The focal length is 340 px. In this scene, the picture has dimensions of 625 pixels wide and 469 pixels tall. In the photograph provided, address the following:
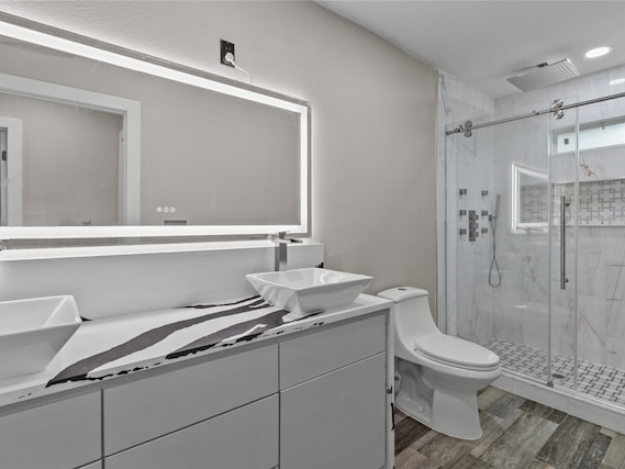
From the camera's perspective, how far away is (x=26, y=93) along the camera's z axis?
1178 millimetres

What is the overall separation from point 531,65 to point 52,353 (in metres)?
3.32

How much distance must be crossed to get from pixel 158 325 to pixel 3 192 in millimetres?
667

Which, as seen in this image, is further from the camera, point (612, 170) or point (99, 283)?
point (612, 170)

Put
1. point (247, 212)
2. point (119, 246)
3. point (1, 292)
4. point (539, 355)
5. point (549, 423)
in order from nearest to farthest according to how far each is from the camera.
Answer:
point (1, 292) → point (119, 246) → point (247, 212) → point (549, 423) → point (539, 355)

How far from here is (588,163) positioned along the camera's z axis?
2750mm

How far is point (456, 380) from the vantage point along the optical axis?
183cm

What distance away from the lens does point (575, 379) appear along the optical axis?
7.51 ft

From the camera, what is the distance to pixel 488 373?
1.79 meters

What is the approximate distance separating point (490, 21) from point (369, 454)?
2.50 m

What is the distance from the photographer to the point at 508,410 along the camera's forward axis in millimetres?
2164

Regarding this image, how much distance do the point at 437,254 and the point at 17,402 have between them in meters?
2.54

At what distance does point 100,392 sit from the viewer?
853 millimetres

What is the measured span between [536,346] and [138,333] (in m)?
2.75

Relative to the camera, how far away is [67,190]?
1.24 metres

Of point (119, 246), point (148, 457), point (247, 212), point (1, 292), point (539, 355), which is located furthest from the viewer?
point (539, 355)

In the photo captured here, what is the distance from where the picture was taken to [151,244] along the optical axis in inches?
55.4

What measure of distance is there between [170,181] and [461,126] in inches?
91.1

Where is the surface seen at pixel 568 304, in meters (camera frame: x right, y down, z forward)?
(2.02, 0.55, 2.62)

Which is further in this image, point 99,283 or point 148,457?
point 99,283

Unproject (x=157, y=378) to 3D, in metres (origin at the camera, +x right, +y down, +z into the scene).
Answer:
(-0.42, 0.39, 0.93)

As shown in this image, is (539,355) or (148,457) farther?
(539,355)

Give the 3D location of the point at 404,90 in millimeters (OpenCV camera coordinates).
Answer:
(663, -1031, 2414)
